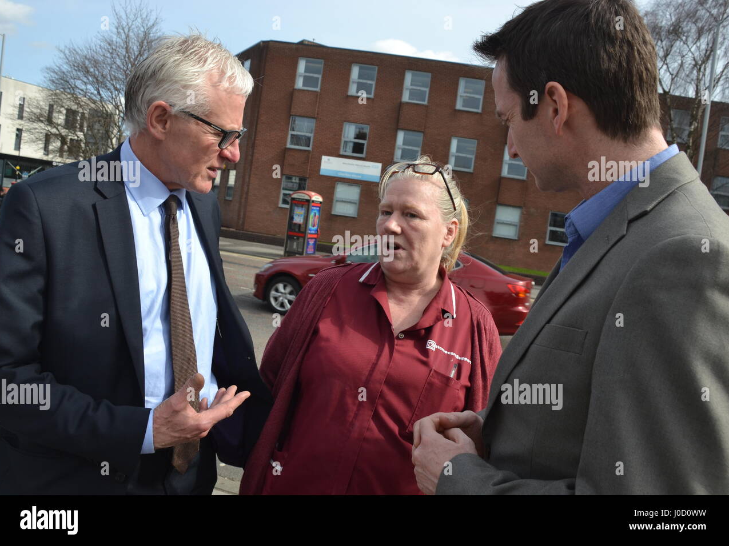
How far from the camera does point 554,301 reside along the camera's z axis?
1351mm

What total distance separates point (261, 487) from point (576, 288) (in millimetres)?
1537

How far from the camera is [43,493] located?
68.9 inches

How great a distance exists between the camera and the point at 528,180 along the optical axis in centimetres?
2849

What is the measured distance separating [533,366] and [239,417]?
4.62 ft

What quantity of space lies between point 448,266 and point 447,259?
36 mm

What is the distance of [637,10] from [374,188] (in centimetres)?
2703

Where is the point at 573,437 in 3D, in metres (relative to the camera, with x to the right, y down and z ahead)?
(0.46, 0.36, 1.25)

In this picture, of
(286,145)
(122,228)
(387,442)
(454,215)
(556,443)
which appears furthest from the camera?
(286,145)

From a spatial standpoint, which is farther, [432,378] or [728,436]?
[432,378]

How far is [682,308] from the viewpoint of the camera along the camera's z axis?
3.39ft

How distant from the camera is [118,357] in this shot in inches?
72.0

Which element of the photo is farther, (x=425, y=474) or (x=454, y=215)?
(x=454, y=215)

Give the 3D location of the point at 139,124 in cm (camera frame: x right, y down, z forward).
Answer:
(-81, -53, 202)

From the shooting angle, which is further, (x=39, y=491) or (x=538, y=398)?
(x=39, y=491)

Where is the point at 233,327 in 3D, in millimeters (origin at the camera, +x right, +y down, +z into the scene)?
(-523, 218, 2251)

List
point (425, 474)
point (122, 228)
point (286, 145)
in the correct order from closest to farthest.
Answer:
point (425, 474) < point (122, 228) < point (286, 145)

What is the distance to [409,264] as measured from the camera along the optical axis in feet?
8.38

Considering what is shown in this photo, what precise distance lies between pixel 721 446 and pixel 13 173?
56.8 m

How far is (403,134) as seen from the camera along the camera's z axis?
96.2 ft

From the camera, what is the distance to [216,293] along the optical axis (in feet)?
7.47

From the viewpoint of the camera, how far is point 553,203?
2810 centimetres

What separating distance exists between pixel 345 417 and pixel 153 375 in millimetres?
750
